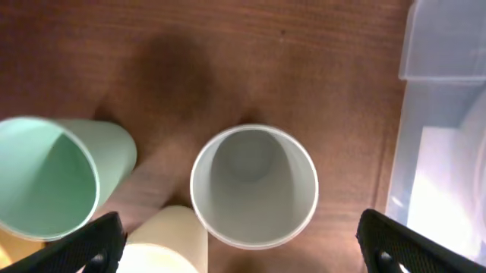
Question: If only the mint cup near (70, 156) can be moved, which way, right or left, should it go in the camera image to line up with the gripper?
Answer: right

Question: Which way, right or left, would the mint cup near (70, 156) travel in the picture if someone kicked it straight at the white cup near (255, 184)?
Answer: right

